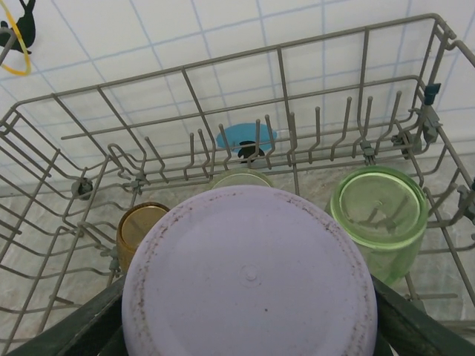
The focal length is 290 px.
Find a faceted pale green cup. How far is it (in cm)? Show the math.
Position in the image: (378, 204)
Edge pixels: (353, 172), (415, 257)
Size in pixels = √((415 - 353)² + (257 - 172)²) = 105 px
Real size ≈ 7.3 cm
Depth = focal length · real size / size in pixels = 290 · 7.3 / 105 = 20.2 cm
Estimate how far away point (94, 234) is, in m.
0.417
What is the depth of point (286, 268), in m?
0.071
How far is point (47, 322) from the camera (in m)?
0.352
